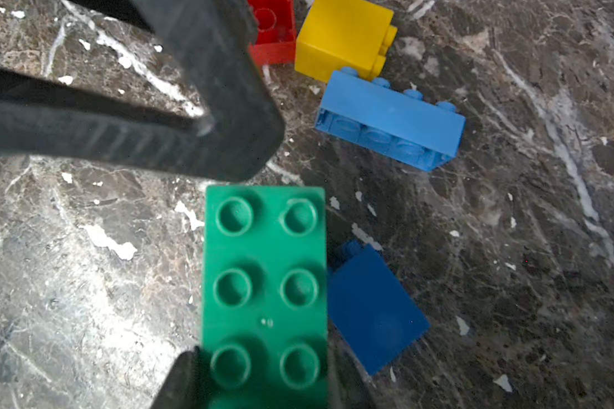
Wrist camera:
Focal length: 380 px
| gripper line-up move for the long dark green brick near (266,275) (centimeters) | right 0.2; up 2.2 |
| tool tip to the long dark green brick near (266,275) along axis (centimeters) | 0.7 |
